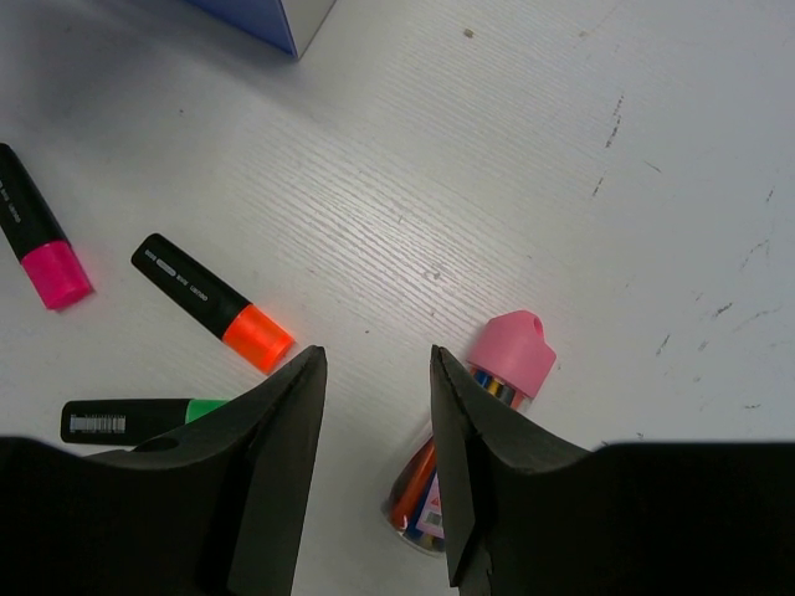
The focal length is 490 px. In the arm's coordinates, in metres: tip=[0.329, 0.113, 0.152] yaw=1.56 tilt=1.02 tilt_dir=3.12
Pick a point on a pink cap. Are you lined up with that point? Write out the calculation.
Pink cap: pixel (512, 350)
Spot straight below the gripper: (383, 364)
Gap right in the image ≈ 0.067 m
Gap up in the image ≈ 0.008 m
Image right, in the arm's axes = (cos(yaw), sin(yaw)) = (cos(1.56), sin(1.56)) = (0.011, 1.000)
Image up, in the arm's axes = (-sin(yaw), cos(yaw)) = (-1.000, 0.011)
Move = gap right × image right + gap up × image up = 0.067 × (0.011, 1.000) + 0.008 × (-1.000, 0.011) = (-0.007, 0.067) m
New position = tip + move = (0.329, 0.113) + (-0.007, 0.067) = (0.322, 0.180) m
Distance to move = √((-0.007)² + 0.067²) = 0.067 m
Lined up (within 0.02 m)? 0.067 ≥ 0.02, so no
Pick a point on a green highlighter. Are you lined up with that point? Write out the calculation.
Green highlighter: pixel (126, 422)
Spot straight below the gripper: (383, 364)
Gap right in the image ≈ -0.143 m
Gap up in the image ≈ -0.035 m
Image right, in the arm's axes = (cos(yaw), sin(yaw)) = (cos(1.56), sin(1.56)) = (0.011, 1.000)
Image up, in the arm's axes = (-sin(yaw), cos(yaw)) = (-1.000, 0.011)
Move = gap right × image right + gap up × image up = -0.143 × (0.011, 1.000) + (-0.035) × (-1.000, 0.011) = (0.033, -0.143) m
New position = tip + move = (0.329, 0.113) + (0.033, -0.143) = (0.362, -0.030) m
Distance to move = √(0.033² + (-0.143)²) = 0.147 m
Lined up (within 0.02 m)? 0.147 ≥ 0.02, so no
